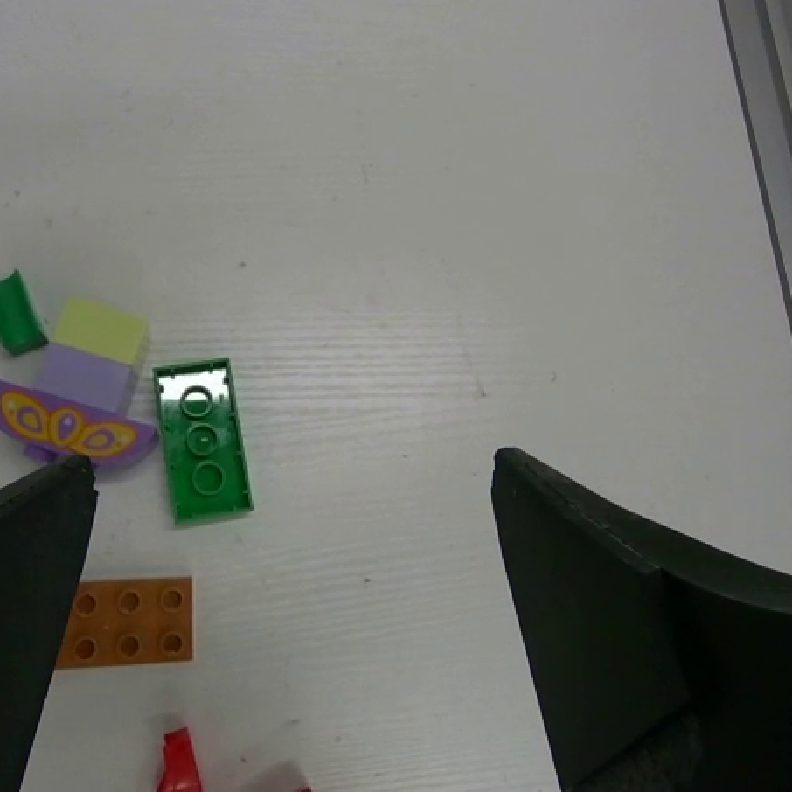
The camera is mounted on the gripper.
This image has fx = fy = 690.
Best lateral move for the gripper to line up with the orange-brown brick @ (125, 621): left.
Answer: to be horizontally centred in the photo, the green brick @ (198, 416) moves right.
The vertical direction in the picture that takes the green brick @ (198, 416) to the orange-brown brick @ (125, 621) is down.
